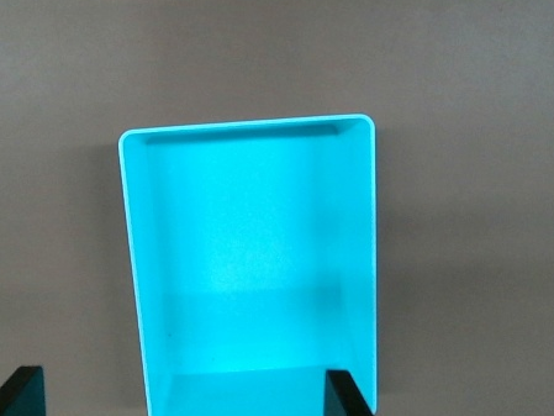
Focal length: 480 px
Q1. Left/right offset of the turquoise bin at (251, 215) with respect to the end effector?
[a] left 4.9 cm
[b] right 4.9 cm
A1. b

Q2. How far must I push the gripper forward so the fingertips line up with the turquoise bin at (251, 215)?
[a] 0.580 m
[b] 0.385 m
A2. b

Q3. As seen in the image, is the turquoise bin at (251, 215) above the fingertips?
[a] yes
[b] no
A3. a

